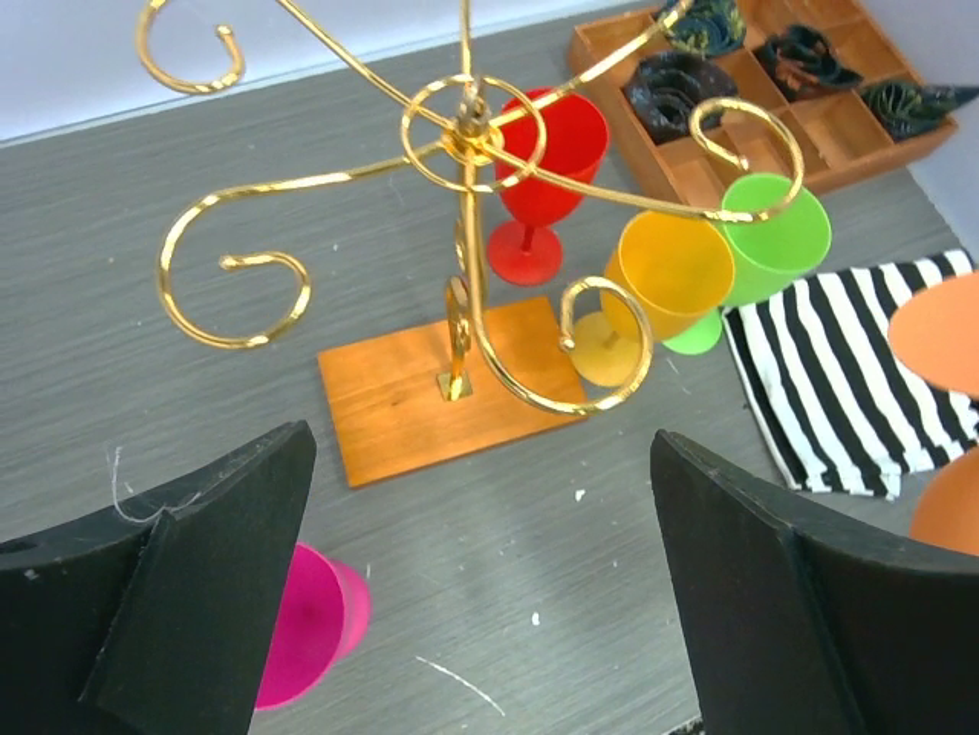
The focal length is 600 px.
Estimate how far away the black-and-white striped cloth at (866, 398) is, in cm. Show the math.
Actual size ≈ 22.5 cm
Edge pixels: (844, 271), (884, 495)
Apparent size = sqrt((884 - 844)^2 + (495 - 271)^2) = 228 px
Depth = focal length * actual size / apparent size = 600 * 22.5 / 228 = 59.2 cm
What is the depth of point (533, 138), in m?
0.483
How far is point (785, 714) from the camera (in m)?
0.084
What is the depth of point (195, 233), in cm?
56.2
